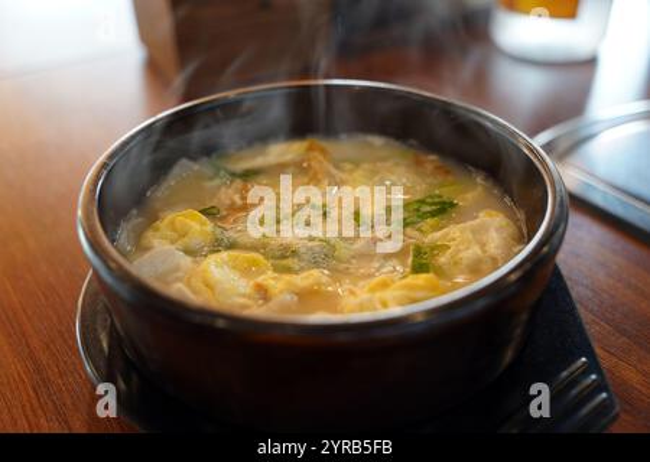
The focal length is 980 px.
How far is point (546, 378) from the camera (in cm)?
36.1
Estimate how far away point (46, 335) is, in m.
0.41
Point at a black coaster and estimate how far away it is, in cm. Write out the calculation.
Pixel: (480, 412)
Endpoints: (85, 368), (605, 381)
Size in pixels = sqrt((605 - 85)^2 + (381 - 368)^2) = 520 px
True size ≈ 19.0 cm
Depth = focal length * true size / size in pixels = 980 * 19.0 / 520 = 35.8 cm
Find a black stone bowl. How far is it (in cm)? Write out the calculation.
Pixel: (325, 348)
Endpoints: (96, 270), (551, 270)
Size in pixels = 551 - 96 = 455 px
True size ≈ 15.6 cm
Depth = focal length * true size / size in pixels = 980 * 15.6 / 455 = 33.6 cm
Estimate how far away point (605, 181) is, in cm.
51.5
